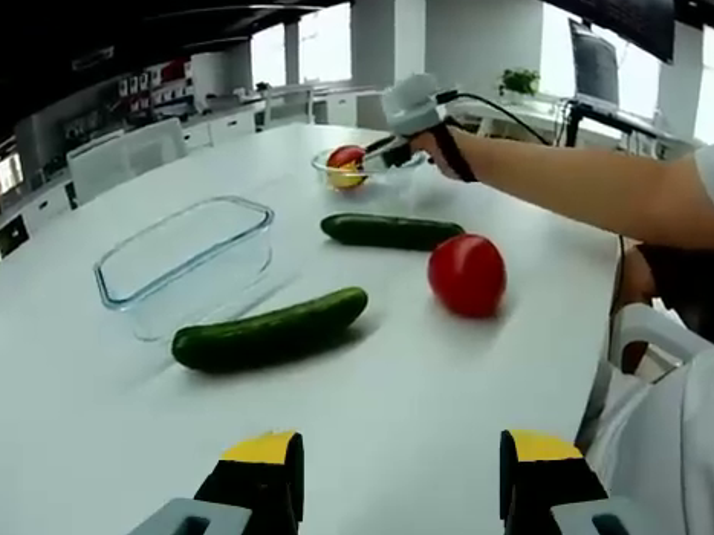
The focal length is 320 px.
Checking the point at (459,0) against the point at (590,433), the one with less depth is the point at (590,433).
The distance separating the point at (590,433) and the point at (272,145) is roughly 0.97 m.
The camera depth at the point at (451,22) is 3.57 m.
The real-world distance between the point at (500,69) and the point at (451,22) is approximately 1.07 m.
Seen from the camera, the point at (499,72) lies at a depth of 3.54 m.
Relative to the camera, the point at (272,145) sits at a depth of 0.89 m.
Of the point at (473,517) and the point at (500,69), nearest the camera position is the point at (473,517).
